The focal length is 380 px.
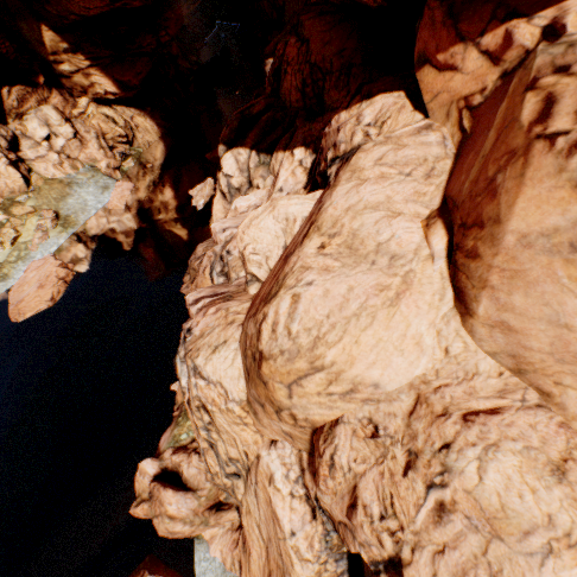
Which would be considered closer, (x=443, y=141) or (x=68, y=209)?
(x=443, y=141)

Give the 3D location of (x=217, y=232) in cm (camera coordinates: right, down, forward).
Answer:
(-286, -234, 1594)

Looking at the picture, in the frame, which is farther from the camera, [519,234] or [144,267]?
[144,267]

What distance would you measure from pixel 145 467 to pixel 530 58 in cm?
1608

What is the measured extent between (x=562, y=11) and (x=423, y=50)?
10.7ft

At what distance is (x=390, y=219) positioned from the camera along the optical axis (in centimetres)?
753

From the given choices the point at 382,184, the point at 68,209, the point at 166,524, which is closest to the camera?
the point at 382,184

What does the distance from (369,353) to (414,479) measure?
6.60ft

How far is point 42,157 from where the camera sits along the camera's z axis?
3071 centimetres

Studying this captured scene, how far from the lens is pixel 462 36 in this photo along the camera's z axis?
26.4ft

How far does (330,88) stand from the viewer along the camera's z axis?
15557 millimetres

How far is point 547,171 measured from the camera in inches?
191

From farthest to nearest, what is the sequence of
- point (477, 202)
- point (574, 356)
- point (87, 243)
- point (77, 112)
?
1. point (77, 112)
2. point (87, 243)
3. point (477, 202)
4. point (574, 356)

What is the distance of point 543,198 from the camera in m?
4.93

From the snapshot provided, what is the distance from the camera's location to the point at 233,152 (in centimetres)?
1830

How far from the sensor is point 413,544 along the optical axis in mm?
4828

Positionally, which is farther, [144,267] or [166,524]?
[144,267]

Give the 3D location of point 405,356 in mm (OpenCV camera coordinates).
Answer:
(2022, 1166, 6393)

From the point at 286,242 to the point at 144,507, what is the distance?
10.8 metres

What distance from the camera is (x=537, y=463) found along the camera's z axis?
15.5 ft

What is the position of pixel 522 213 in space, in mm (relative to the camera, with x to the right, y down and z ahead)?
(3349, -1075, 5156)

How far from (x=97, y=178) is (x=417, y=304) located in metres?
32.2

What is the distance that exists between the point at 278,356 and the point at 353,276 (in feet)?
6.60
